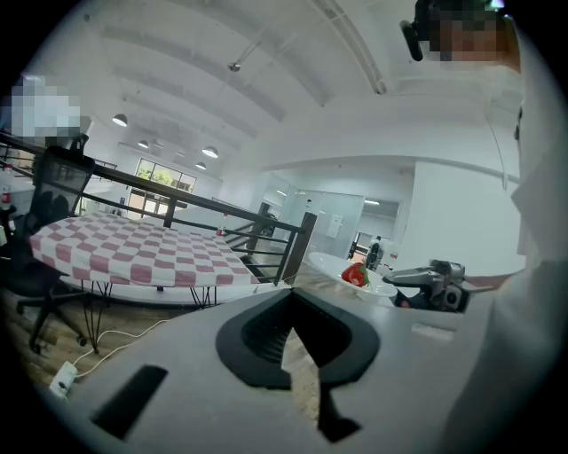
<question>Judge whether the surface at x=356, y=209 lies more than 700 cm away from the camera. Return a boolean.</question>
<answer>false</answer>
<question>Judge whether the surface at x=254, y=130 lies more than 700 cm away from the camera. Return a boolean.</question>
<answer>false</answer>
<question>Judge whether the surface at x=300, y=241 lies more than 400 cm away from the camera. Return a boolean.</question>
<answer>false</answer>
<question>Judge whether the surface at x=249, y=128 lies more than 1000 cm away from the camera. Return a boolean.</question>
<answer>false</answer>
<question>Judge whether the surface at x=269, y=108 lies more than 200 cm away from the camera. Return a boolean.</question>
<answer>true</answer>
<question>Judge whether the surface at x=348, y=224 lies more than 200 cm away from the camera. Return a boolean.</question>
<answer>true</answer>
